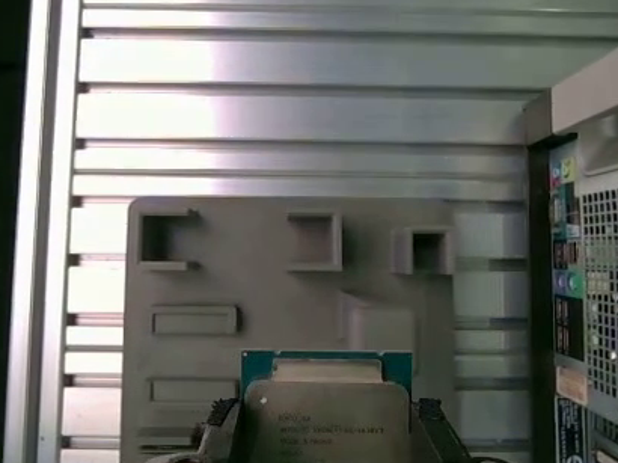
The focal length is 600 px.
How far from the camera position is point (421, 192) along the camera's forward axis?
0.412 meters

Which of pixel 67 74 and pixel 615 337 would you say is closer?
pixel 615 337

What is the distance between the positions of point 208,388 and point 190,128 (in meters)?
0.173

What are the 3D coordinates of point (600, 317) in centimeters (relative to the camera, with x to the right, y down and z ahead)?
(16.3, 4.8, 34.2)

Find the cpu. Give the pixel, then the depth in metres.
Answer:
(326, 454), 0.157 metres

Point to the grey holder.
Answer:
(264, 318)

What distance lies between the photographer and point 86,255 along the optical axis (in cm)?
40.5

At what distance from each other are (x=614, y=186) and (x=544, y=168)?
0.256 ft

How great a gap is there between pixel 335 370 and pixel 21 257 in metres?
0.309

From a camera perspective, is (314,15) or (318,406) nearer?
(318,406)

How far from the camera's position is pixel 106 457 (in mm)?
395

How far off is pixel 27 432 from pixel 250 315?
0.166 m

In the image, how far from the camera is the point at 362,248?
0.404 meters

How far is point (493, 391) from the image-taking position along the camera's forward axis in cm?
40.9

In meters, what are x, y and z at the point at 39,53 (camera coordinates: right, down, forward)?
(-0.189, -0.124, 0.403)

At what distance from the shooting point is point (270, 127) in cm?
40.9

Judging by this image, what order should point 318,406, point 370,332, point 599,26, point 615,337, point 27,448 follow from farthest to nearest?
1. point 599,26
2. point 27,448
3. point 615,337
4. point 370,332
5. point 318,406

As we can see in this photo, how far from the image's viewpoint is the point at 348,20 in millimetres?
415

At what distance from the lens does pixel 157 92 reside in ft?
1.343
